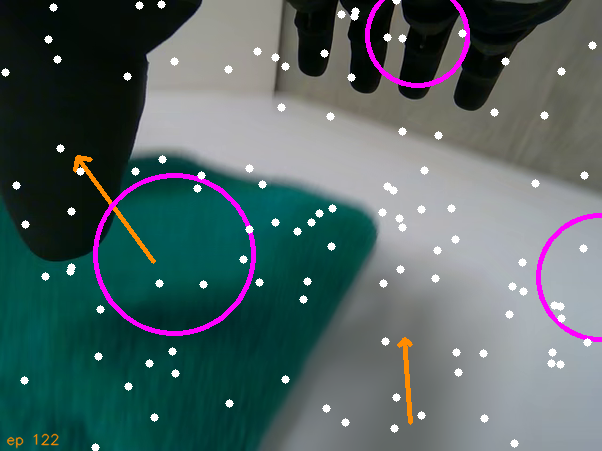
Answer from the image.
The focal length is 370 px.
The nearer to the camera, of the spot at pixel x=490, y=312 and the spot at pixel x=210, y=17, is the spot at pixel x=490, y=312.
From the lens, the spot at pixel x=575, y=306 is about twenty-five centimetres away.
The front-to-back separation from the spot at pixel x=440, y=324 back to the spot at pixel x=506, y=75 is thirty-four centimetres.
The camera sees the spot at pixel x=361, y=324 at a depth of twenty-one centimetres.
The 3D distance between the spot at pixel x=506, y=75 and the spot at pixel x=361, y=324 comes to fifty-three centimetres.
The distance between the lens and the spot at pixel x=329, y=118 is seventy-one centimetres.
